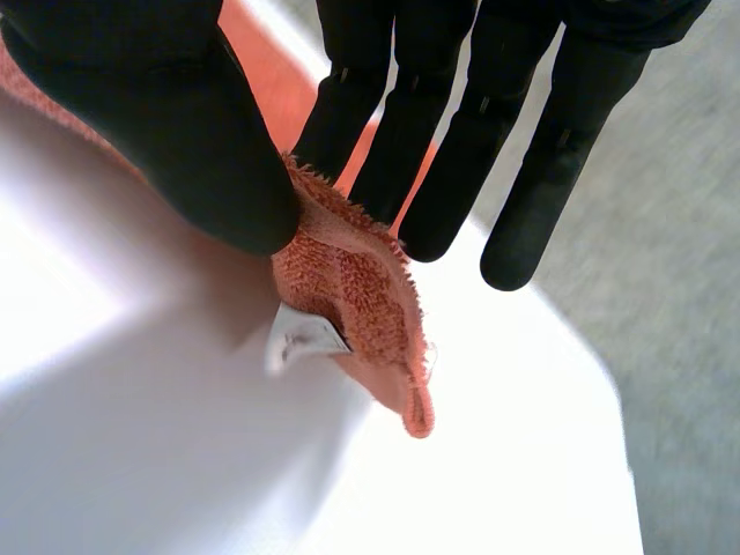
* **camera range to the point at column 587, row 524 (inches):** 12.5
* **line length the point at column 705, row 445 to the point at column 587, row 524 (inches):** 13.4
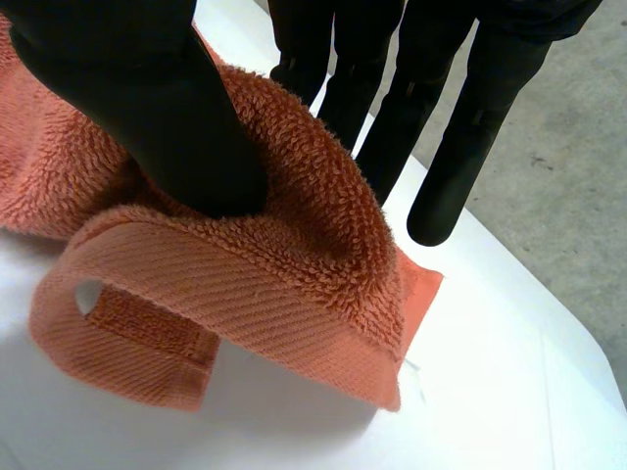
* **camera range to the point at column 551, row 446 (inches):** 9.7
* **line length the point at column 248, row 403 to the point at column 593, row 134 (inches):** 20.3
